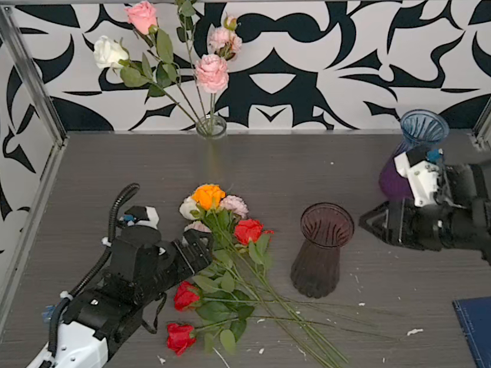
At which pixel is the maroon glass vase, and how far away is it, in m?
(325, 227), 0.844 m
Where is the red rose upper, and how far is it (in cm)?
(248, 231), 97.8 cm
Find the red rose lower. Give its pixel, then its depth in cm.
(179, 337), 83.8 cm
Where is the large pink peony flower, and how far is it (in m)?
(211, 70), 0.881 m
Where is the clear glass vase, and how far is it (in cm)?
(210, 126), 99.9 cm
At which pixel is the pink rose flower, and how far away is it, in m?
(144, 15), 0.842 m
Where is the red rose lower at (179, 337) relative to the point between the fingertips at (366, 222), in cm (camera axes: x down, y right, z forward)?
22.8, -31.7, 13.3
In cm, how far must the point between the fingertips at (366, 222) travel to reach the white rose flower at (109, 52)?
51.7
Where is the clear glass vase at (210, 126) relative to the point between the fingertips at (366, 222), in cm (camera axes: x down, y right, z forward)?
-18.7, -27.4, 29.3
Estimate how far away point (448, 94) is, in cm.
119.6
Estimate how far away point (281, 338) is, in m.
0.882
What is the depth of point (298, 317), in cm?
89.8
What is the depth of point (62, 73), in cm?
114.2
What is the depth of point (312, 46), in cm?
109.6
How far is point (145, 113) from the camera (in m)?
1.244
